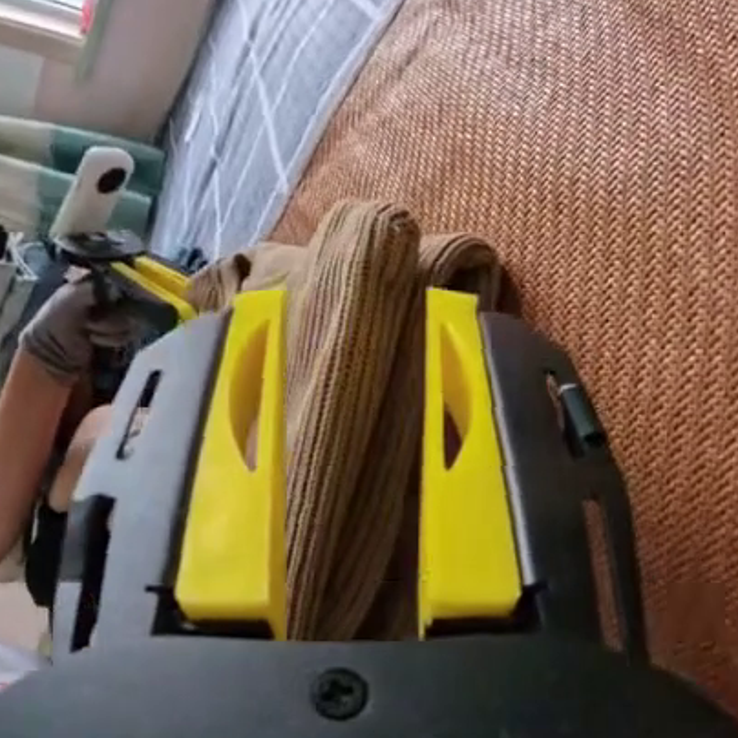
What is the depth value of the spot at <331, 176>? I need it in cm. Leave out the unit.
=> 41.6
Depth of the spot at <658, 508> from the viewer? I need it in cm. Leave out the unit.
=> 15.6
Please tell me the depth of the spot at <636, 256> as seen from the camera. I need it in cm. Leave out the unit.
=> 17.4
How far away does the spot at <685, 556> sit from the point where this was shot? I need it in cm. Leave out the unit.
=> 14.6
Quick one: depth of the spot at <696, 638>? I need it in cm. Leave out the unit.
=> 13.7
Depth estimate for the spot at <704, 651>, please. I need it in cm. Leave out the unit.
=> 13.4
